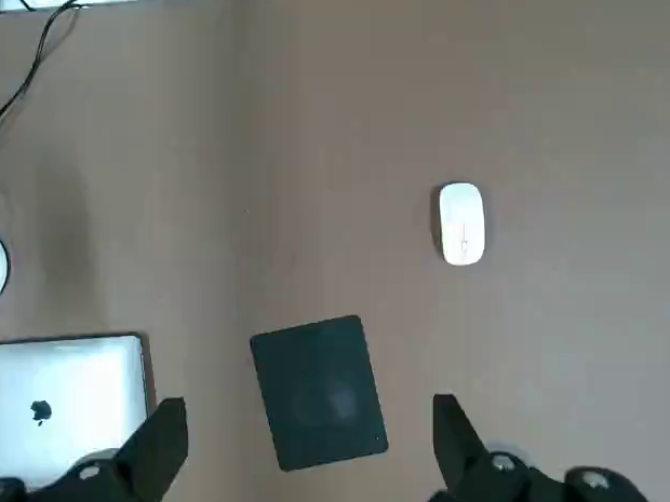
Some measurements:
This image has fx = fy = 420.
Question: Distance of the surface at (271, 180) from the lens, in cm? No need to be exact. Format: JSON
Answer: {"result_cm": 59}

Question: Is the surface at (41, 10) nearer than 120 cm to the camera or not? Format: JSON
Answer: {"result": true}

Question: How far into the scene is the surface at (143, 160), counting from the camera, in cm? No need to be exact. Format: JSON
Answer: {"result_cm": 60}

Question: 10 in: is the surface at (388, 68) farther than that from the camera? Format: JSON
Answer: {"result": true}

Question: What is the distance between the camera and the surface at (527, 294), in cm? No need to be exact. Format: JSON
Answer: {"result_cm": 59}

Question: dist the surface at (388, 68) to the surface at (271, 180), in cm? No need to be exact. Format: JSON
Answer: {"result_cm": 23}

